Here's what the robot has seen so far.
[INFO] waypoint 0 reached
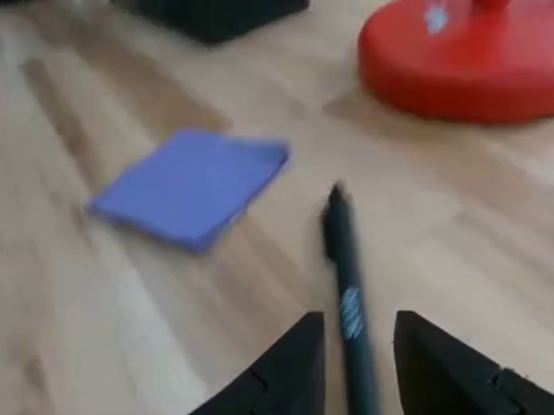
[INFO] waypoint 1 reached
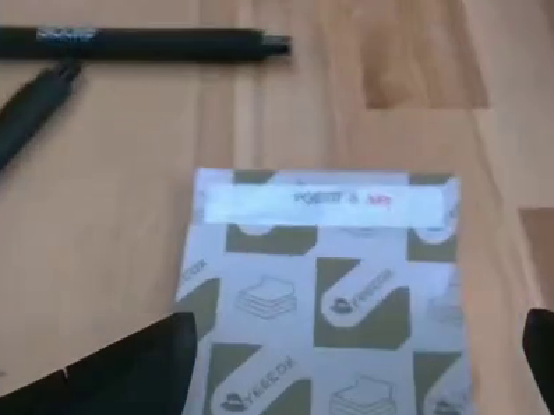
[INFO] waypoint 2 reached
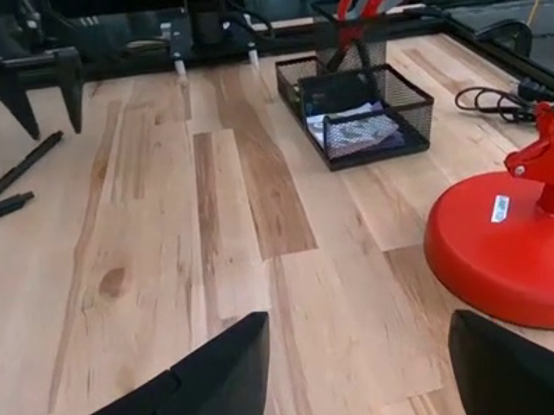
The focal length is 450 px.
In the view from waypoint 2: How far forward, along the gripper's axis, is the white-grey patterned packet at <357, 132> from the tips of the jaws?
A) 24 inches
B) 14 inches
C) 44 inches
B
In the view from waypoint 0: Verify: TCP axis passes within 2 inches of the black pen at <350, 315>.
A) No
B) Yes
B
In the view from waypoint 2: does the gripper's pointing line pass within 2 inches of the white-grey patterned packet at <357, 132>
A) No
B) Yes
B
